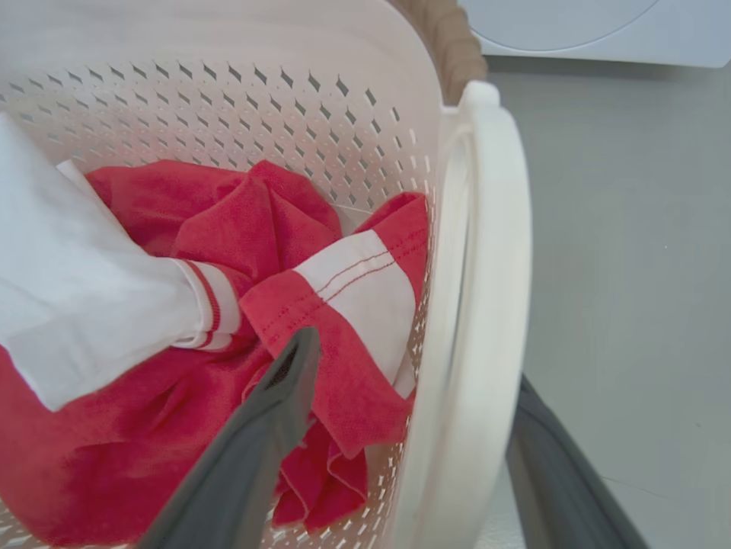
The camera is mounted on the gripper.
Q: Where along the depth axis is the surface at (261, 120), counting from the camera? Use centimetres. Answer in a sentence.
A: In this image, the depth of the surface at (261, 120) is roughly 20.5 cm.
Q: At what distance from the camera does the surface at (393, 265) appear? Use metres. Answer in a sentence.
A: The surface at (393, 265) appears at a camera distance of 0.146 m.
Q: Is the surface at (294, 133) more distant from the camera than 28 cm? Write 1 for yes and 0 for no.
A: 0
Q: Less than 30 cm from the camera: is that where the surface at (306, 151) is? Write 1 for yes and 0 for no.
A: 1
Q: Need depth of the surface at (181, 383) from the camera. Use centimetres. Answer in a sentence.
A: Measured from the camera, the surface at (181, 383) is 15.1 cm away.
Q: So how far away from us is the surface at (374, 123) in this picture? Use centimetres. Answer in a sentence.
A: The surface at (374, 123) lies at roughly 17.1 cm from the camera.
